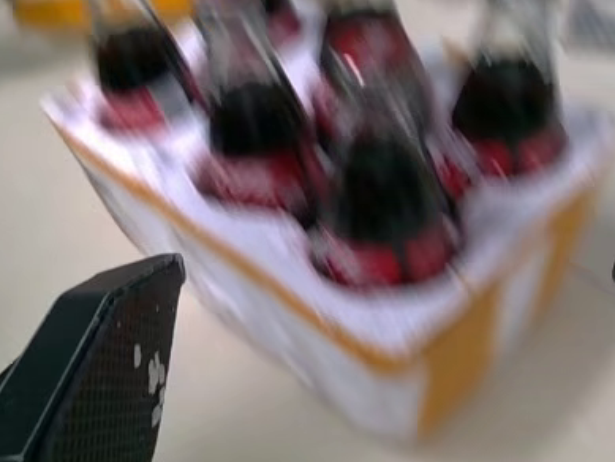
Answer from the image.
Which of these two is further from the camera: pixel (171,284), pixel (381,397)? Answer in a sentence.
Pixel (381,397), it's more distant.
So how far is pixel (171,284) from pixel (381,397)? Tell me briefly.
Around 0.169 meters.
What is the distance between the camera and pixel (163,37)? Tell me briefly.
About 0.325 meters from the camera.
